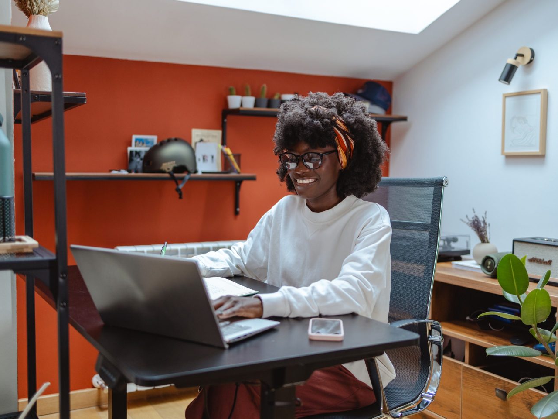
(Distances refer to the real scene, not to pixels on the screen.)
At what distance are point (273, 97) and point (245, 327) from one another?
2341 mm

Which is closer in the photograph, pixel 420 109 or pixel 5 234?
pixel 5 234

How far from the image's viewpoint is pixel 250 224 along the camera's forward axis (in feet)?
11.2

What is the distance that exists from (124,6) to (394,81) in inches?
71.8

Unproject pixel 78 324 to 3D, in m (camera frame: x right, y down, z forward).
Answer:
(-0.44, 0.25, 1.27)

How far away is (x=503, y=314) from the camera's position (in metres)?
2.13

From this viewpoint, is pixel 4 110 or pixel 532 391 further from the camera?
pixel 532 391

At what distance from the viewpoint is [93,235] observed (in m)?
2.98

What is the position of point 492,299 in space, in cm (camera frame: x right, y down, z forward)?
(110, 46, 300)

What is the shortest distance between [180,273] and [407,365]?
1.02 meters

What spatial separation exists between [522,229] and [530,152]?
0.38 meters

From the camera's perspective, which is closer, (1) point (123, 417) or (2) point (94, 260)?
(2) point (94, 260)

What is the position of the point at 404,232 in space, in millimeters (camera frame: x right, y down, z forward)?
(402, 73, 1858)

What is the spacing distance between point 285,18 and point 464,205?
1415 millimetres

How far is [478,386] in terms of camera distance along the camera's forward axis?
258 centimetres

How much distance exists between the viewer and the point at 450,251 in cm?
308

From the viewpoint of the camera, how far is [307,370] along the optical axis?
111cm

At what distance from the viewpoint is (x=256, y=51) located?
3.15m

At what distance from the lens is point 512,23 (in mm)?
2934

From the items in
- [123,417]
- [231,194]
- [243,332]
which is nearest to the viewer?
[243,332]

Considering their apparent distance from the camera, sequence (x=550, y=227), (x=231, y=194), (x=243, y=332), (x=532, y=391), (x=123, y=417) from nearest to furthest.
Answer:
(x=243, y=332) < (x=123, y=417) < (x=532, y=391) < (x=550, y=227) < (x=231, y=194)

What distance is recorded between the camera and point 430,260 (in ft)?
5.72

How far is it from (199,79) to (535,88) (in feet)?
5.67
